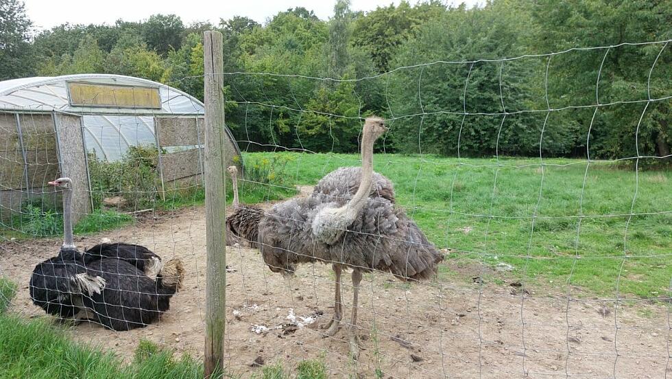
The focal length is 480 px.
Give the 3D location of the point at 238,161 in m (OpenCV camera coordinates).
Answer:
(-2.16, -0.63, 10.62)

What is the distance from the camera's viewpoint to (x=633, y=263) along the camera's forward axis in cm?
565

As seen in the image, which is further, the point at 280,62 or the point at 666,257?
the point at 280,62

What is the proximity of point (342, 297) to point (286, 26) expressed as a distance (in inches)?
1715

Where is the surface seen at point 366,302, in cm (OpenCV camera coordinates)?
(30, 110, 463)

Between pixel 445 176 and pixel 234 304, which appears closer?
pixel 234 304

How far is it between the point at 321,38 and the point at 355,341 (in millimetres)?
39804

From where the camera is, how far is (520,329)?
160 inches

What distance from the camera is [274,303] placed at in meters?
4.61

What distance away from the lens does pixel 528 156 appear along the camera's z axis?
77.8ft

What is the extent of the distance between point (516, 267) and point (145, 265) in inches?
158

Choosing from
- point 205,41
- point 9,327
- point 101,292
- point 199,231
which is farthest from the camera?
point 199,231

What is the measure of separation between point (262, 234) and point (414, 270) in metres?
1.17

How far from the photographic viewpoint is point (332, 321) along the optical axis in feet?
13.3

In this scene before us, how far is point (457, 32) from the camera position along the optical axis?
23641mm

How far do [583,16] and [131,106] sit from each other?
512 inches

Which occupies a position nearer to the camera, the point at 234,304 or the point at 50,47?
the point at 234,304

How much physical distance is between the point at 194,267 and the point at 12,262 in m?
2.25

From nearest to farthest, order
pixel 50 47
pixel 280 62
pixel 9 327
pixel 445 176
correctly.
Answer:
pixel 9 327 < pixel 445 176 < pixel 280 62 < pixel 50 47

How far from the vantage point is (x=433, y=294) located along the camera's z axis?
15.7ft

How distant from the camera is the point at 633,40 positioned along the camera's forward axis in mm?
13586

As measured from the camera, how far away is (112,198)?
30.5 feet

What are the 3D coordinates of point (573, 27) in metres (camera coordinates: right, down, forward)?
(7.33, -4.98, 14.71)
